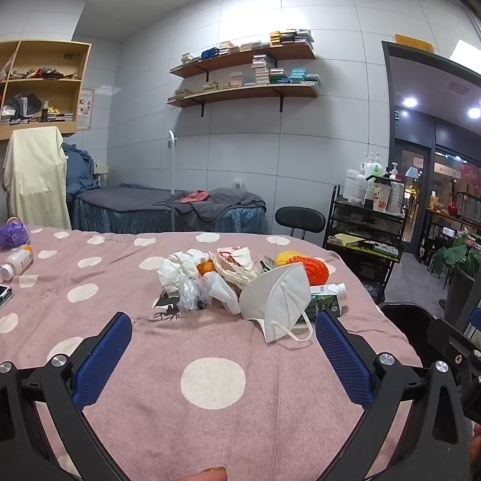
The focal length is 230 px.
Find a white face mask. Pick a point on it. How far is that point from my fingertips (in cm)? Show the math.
Where the fingertips would meet: at (224, 307), depth ≈ 13.1 cm
White face mask: at (276, 296), depth ≈ 28.1 cm
Forward = object depth − fingertip depth = 28.1 − 13.1 = 15.0 cm
Right of the fingertips ≈ 6.5 cm
Down from the fingertips ≈ 2.6 cm
Distance = √(forward² + right² + down²) = √(15.0² + 6.5² + 2.6²) = 16.6 cm
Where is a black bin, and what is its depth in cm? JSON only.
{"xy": [406, 322], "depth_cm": 44.1}
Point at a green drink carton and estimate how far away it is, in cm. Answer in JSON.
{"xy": [326, 298], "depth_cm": 33.4}
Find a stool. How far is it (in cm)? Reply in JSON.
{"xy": [300, 218], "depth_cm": 127.7}
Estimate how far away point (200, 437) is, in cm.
14.8
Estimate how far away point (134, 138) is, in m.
2.226
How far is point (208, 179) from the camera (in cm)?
180.6
